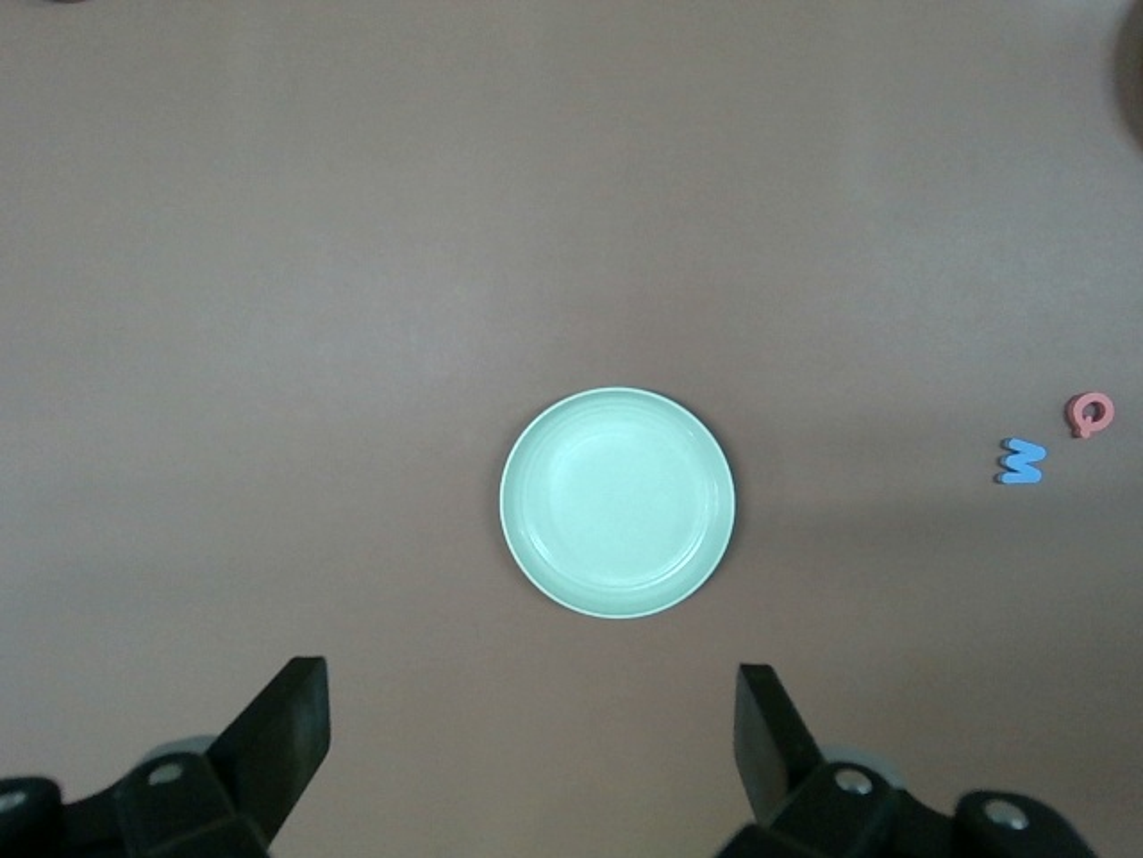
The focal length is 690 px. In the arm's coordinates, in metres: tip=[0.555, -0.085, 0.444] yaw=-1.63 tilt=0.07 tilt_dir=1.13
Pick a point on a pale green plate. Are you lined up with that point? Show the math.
Pale green plate: at (617, 487)
Going straight down, the gripper lands at: (600, 476)
Error right in the picture ≈ 0.015 m
Error up in the picture ≈ -0.010 m
Picture right, in the arm's axes = (cos(yaw), sin(yaw)) = (cos(-1.63), sin(-1.63)) = (-0.059, -0.998)
Picture up, in the arm's axes = (-sin(yaw), cos(yaw)) = (0.998, -0.059)
Move = error right * picture right + error up * picture up = 0.015 * (-0.059, -0.998) + (-0.010) * (0.998, -0.059) = (-0.011, -0.014) m
Goal = tip + move = (0.555, -0.085) + (-0.011, -0.014) = (0.544, -0.099) m
Distance to move = sqrt((-0.011)^2 + (-0.014)^2) = 0.018 m
Lined up (within 0.02 m)? 0.018 < 0.02, so yes
